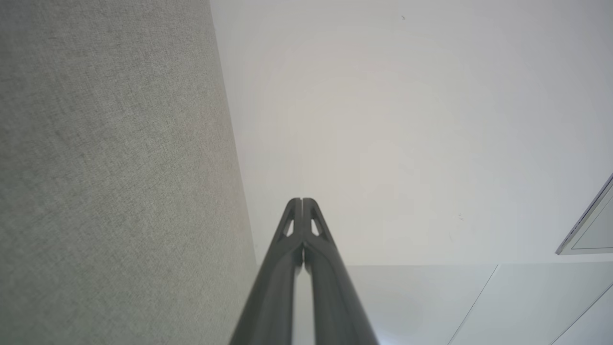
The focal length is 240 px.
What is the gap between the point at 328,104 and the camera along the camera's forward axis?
0.54 meters

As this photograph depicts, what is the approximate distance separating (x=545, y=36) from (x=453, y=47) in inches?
6.50

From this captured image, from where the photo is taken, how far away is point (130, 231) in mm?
171

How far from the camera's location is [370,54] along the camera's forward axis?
478 millimetres

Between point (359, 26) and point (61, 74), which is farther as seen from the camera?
point (359, 26)

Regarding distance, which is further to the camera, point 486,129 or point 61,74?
point 486,129

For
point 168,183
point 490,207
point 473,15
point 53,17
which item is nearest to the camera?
point 53,17

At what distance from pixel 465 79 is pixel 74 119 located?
576 mm

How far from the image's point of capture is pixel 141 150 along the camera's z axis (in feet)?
0.60

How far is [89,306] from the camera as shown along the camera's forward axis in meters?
0.14

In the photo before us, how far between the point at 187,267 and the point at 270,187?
1.427ft

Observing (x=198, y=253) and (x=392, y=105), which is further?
(x=392, y=105)

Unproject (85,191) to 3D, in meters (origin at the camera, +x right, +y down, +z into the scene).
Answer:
(-0.134, 0.018, 0.138)

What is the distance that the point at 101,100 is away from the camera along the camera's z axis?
0.489 ft

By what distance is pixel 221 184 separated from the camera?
339mm

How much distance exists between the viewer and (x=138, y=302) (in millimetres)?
179

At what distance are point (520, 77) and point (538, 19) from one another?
0.336 ft

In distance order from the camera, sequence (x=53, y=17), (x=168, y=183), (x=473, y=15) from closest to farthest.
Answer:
(x=53, y=17)
(x=168, y=183)
(x=473, y=15)

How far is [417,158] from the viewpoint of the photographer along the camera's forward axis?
0.57 metres

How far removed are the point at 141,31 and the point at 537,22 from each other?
606mm

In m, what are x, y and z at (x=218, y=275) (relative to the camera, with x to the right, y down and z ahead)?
(-0.121, 0.156, 0.322)

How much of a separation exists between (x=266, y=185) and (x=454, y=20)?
56.2cm

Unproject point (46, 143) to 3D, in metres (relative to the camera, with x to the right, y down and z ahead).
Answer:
(-0.136, -0.010, 0.117)
